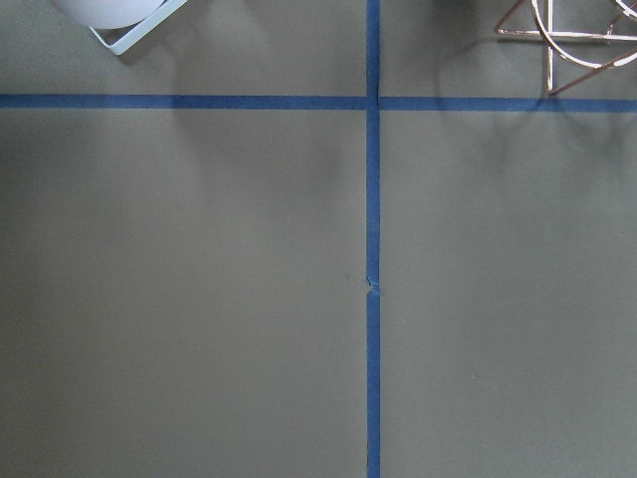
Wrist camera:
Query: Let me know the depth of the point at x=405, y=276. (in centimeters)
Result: 34.5 cm.
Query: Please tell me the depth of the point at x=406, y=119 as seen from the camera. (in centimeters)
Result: 34.2 cm.
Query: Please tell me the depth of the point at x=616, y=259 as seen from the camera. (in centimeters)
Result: 35.2 cm.
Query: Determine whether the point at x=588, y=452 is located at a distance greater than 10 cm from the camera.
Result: Yes.
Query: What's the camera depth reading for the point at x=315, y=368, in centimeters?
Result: 34.4 cm.
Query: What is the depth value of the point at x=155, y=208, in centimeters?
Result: 33.6 cm.
